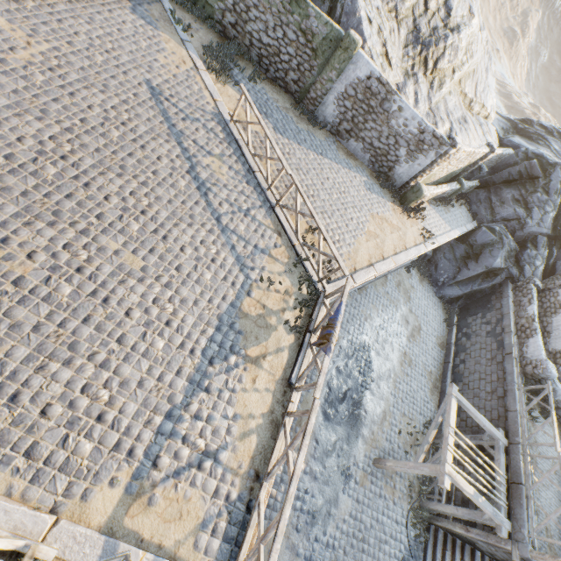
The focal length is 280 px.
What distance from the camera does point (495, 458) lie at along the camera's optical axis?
1047 cm

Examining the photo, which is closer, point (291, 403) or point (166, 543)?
point (166, 543)

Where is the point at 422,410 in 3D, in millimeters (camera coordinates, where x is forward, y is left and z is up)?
(13617, -6872, -6319)

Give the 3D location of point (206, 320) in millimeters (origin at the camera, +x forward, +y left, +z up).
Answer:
(6504, 1717, -925)

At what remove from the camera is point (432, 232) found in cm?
1469

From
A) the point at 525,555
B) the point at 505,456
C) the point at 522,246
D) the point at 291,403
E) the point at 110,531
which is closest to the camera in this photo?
the point at 110,531

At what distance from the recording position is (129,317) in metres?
5.70

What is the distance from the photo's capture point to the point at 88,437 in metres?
4.65

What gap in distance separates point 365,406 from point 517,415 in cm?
620

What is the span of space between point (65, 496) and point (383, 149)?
15.2 meters

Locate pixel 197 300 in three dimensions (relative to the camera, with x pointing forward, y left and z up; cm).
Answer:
(660, 195, -46)

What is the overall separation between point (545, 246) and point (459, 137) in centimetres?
864

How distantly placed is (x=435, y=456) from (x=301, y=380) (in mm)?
6317

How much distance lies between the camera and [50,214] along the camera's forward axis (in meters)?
5.74

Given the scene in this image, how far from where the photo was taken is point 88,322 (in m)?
5.32

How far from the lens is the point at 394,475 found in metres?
11.3

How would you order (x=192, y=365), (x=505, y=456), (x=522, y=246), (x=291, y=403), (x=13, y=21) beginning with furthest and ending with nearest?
(x=522, y=246), (x=505, y=456), (x=13, y=21), (x=291, y=403), (x=192, y=365)

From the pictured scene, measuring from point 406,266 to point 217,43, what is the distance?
1547cm

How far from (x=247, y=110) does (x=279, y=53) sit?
5004mm

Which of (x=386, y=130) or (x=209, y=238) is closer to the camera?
(x=209, y=238)

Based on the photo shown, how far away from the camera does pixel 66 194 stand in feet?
19.9

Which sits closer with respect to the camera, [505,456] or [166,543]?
[166,543]

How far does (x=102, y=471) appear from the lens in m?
4.57
